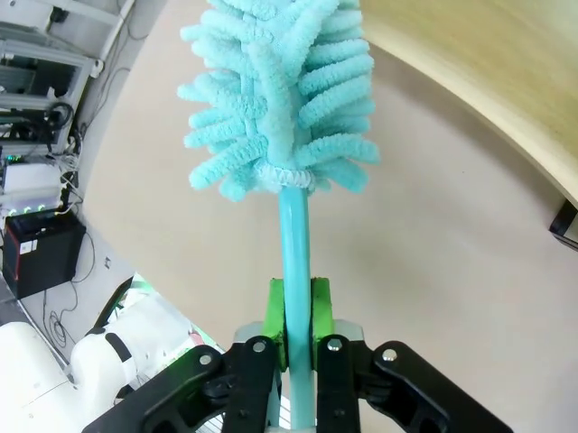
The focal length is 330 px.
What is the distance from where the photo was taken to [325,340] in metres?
0.105

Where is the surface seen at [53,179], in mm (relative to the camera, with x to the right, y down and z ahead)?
(-1491, -282, 1688)

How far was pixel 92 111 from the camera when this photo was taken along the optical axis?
5.324 ft

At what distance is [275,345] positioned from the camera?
0.347ft

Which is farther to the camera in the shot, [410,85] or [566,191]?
[410,85]

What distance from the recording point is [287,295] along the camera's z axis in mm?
114

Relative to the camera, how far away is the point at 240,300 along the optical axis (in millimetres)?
430

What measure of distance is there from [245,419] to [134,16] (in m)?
2.019

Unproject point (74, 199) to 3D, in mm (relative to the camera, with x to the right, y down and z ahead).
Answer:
(-1342, -149, 1742)

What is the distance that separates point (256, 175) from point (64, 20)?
2692 millimetres

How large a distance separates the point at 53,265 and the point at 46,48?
1.271 m

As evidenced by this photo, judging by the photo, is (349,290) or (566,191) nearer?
(566,191)

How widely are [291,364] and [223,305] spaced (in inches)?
13.32

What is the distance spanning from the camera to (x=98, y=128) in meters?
1.624

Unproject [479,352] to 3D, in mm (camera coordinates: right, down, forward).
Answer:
(233, 158, 334)

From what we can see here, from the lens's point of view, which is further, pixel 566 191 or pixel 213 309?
pixel 213 309

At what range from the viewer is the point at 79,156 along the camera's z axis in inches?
67.48

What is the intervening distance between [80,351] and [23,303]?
298.0 centimetres

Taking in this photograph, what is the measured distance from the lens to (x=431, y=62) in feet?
0.547

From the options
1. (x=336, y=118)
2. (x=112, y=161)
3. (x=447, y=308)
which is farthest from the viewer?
(x=112, y=161)

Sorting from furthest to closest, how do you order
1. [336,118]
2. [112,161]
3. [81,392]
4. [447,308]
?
[112,161]
[81,392]
[447,308]
[336,118]

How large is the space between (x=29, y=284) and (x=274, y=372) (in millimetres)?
2165

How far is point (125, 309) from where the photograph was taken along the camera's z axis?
0.604 metres
